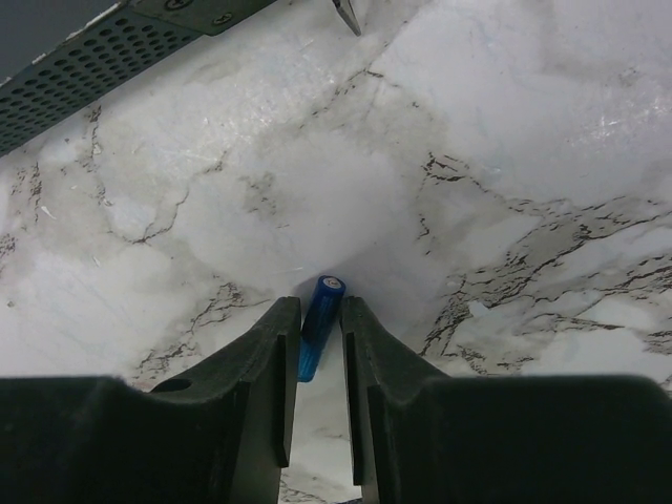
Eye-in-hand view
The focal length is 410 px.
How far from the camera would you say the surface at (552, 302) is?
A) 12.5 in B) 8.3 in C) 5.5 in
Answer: C
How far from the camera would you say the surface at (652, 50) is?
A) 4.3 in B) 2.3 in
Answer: A
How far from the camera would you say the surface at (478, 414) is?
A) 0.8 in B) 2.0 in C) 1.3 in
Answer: C
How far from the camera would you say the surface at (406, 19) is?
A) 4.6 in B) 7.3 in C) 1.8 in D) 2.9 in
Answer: A
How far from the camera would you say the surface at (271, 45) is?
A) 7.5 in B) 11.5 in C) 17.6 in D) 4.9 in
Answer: D
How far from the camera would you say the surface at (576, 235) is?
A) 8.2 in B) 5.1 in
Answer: B
